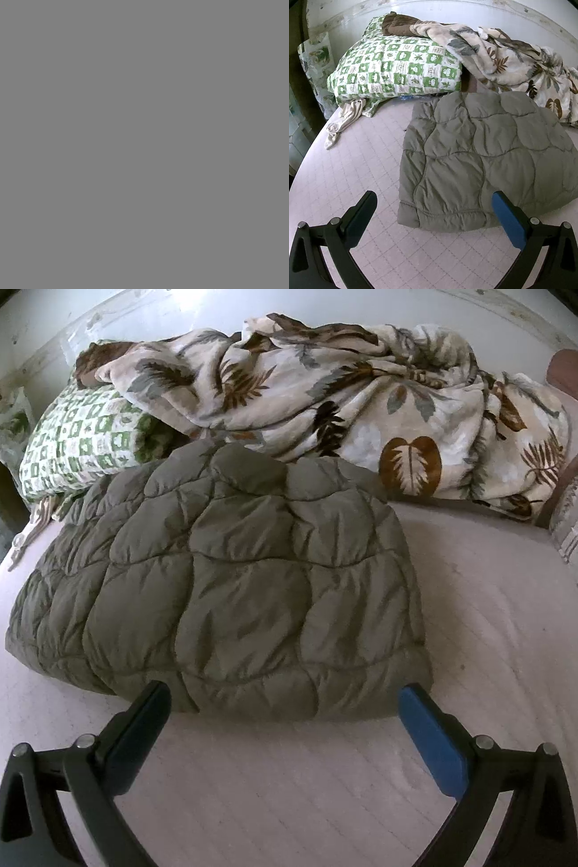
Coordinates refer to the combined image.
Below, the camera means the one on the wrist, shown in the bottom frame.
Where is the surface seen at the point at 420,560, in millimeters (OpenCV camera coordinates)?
(193, -29, 370)

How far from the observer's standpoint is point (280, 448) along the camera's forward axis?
424mm

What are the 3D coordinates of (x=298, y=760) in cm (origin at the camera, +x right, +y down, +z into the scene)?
(1.0, 17.1, 21.7)

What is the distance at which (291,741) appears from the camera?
0.754 feet

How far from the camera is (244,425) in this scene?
0.41m

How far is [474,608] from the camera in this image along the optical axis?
31.0 cm

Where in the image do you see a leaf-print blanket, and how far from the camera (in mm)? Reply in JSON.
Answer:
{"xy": [345, 405], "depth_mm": 390}

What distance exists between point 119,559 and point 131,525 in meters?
0.04

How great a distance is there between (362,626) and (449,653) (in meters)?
0.15

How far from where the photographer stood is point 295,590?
0.722 ft

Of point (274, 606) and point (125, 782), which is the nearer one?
point (125, 782)

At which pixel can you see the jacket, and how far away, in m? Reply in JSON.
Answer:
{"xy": [229, 596], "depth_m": 0.206}

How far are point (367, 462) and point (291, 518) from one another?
0.24 m

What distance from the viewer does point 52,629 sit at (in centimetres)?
19.9

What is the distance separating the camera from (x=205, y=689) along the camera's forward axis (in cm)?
18.8

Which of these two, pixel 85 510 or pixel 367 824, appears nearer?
pixel 367 824

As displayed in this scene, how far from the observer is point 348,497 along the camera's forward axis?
0.963 feet

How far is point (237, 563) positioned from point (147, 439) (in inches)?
14.41

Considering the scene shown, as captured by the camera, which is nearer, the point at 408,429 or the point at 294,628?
the point at 294,628
